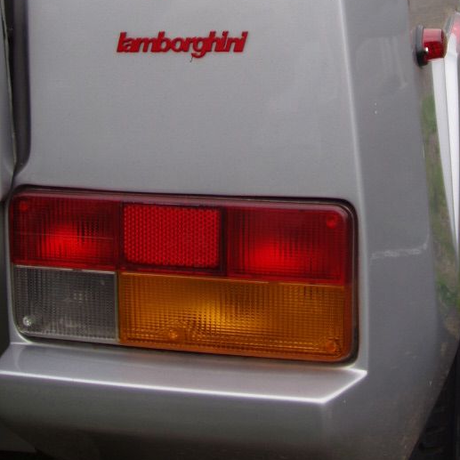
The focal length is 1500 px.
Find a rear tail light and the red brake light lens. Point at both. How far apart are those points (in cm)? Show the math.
Rear tail light: pixel (184, 274), depth ≈ 154.9 cm
Red brake light lens: pixel (64, 231), depth ≈ 157.2 cm
Difference in the image plane ≈ 13.4 cm
Depth difference = 157.2 - 154.9 = 2.3 cm
Straight-line distance = √(difference in the image plane² + depth difference²) = √(13.4² + 2.3²) = 13.6 cm
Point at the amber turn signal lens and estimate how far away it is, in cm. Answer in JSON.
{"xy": [237, 317], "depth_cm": 153.9}
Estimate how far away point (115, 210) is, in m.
1.557
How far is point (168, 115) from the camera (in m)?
1.524
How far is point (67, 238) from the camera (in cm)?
157.4
